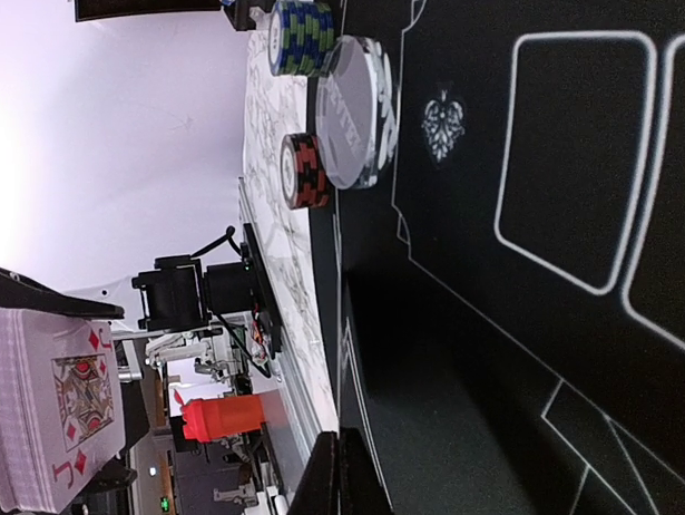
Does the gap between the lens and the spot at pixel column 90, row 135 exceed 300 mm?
Yep
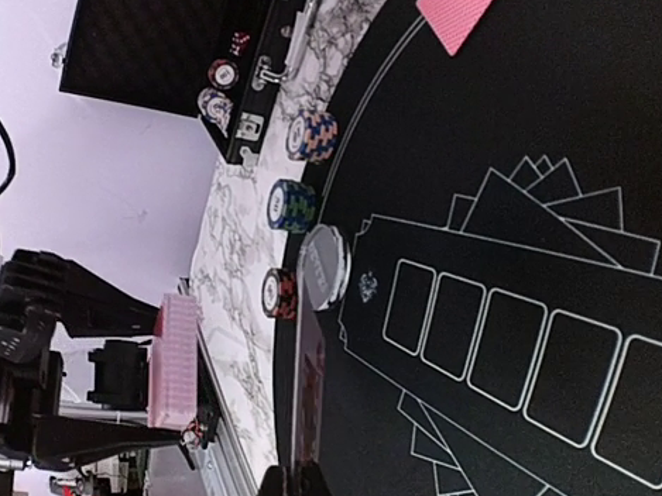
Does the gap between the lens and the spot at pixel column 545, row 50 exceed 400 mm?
Nope
